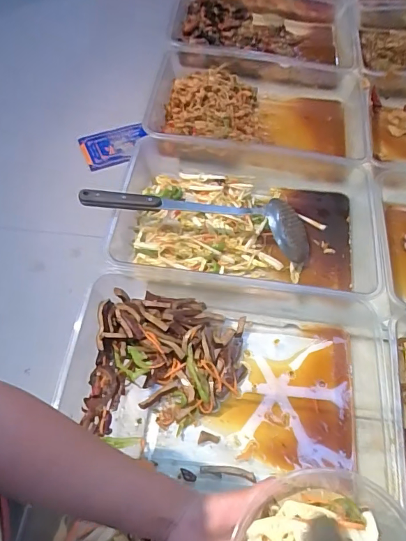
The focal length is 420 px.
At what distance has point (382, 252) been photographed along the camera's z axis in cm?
67.9

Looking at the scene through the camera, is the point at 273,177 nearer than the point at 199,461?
No

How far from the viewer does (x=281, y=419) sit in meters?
0.57

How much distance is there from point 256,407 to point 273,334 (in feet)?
0.39

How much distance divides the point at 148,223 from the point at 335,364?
378mm

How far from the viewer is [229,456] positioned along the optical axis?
1.753 ft

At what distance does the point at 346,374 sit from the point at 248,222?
316 mm

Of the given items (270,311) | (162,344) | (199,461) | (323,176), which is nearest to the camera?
(199,461)

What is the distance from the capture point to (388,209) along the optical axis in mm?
823

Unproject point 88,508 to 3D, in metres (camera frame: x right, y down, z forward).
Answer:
(-0.098, 0.204, 0.345)

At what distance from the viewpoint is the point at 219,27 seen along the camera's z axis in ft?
3.96

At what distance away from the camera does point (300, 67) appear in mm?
1081

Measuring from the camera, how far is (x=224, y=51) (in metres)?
1.02

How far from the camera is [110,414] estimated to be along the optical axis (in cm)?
56.4

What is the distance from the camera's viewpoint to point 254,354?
2.036 feet

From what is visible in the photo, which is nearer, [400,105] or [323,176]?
[323,176]

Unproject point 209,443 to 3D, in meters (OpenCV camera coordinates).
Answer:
(0.009, 0.232, 0.543)

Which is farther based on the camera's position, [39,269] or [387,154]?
[39,269]

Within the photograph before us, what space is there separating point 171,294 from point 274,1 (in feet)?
3.54

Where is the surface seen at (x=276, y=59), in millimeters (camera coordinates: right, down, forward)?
(179, -503, 1080)

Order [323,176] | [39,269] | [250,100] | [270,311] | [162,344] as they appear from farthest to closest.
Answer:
[39,269]
[250,100]
[323,176]
[270,311]
[162,344]

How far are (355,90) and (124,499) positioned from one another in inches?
40.42

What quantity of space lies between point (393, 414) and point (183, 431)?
29.9 cm
